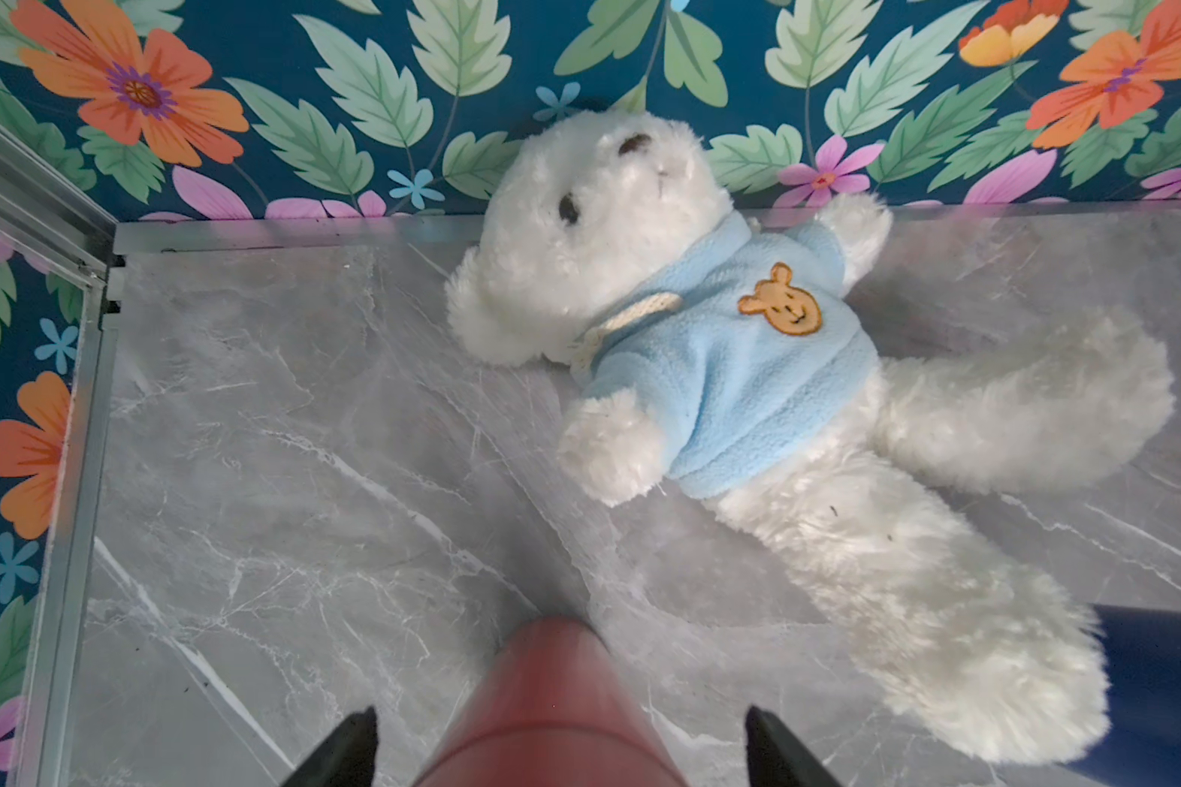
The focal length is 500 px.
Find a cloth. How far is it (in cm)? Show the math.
Position in the image: (741, 358)
Edges: (669, 266), (806, 439)
Span in pixels = sqrt((806 - 669)**2 + (439 - 266)**2) = 221 px
Real span ~ 8.5 cm
Depth = focal length * real span / span in pixels = 500 * 8.5 / 221 = 19.2 cm
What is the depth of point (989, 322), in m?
0.31
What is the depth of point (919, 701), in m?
0.17
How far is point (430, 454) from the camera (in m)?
0.29
